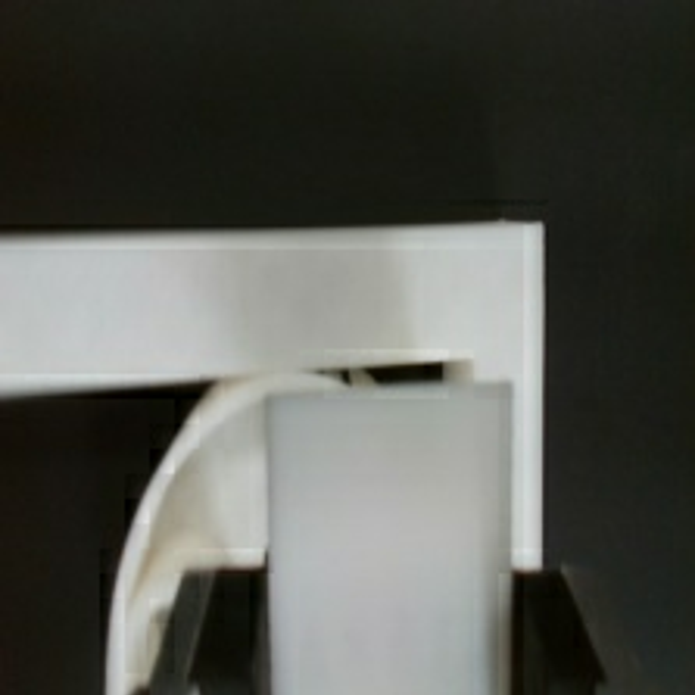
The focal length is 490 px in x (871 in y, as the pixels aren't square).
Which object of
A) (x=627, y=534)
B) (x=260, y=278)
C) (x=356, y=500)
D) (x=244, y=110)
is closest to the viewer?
(x=356, y=500)

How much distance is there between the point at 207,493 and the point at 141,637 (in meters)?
0.03

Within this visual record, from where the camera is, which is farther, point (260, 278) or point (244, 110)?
point (244, 110)

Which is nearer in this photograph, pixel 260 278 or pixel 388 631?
pixel 388 631

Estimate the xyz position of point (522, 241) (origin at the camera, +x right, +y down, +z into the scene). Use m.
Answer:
(0.049, -0.017, 0.137)

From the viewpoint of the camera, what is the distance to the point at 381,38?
0.15m

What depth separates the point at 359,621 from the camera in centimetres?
8.1

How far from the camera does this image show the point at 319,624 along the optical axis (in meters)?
0.08

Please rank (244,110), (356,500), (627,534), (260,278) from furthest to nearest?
1. (627,534)
2. (244,110)
3. (260,278)
4. (356,500)

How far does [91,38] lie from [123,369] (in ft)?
0.20

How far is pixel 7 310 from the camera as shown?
0.399 ft

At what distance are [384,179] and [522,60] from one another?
5.0 cm

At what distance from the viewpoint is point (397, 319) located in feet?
0.44

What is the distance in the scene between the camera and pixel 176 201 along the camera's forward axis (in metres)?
0.15

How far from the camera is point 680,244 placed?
0.568 feet

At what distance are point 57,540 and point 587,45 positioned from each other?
0.638ft

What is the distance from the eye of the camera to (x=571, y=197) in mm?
167

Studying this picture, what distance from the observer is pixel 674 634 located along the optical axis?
7.34 inches

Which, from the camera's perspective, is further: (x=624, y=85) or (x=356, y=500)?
(x=624, y=85)

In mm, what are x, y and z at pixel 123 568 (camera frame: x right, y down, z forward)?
(-63, 35, 140)

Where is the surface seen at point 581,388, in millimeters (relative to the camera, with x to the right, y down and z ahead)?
(82, 8, 173)

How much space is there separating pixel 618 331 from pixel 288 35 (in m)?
0.13
